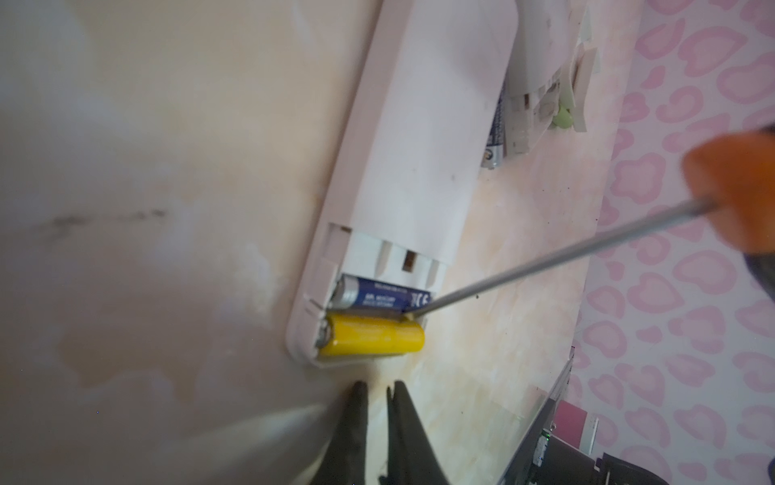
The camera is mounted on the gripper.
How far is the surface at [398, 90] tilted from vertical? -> 77°.
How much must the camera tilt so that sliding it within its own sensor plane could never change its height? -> 49°.
